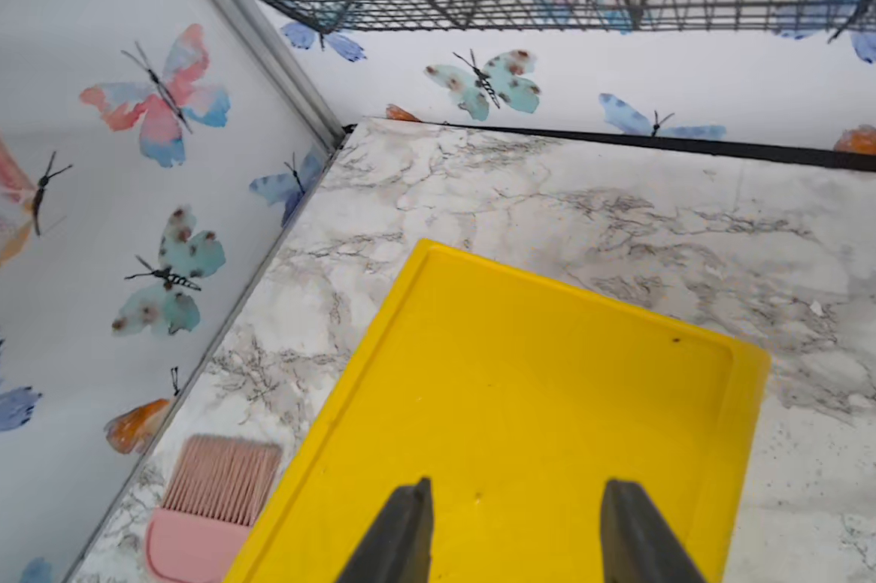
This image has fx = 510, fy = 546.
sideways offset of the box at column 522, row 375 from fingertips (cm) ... 0.7 to the right
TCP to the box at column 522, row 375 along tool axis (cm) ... 11.4
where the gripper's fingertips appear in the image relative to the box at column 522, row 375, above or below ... below
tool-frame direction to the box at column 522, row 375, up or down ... down
